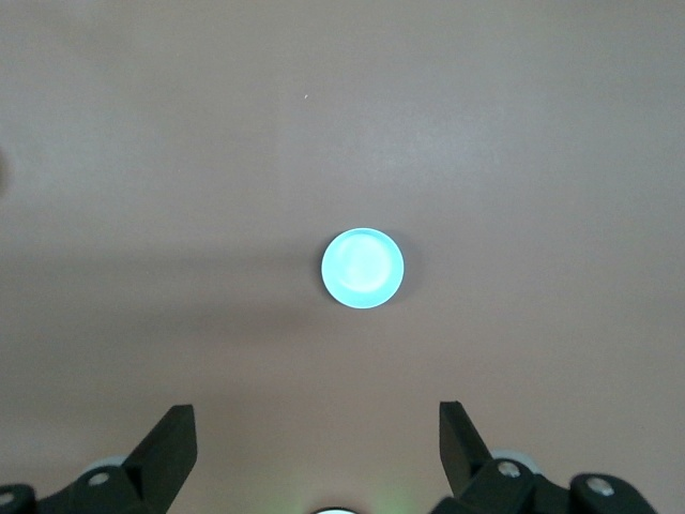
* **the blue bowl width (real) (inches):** 4.9
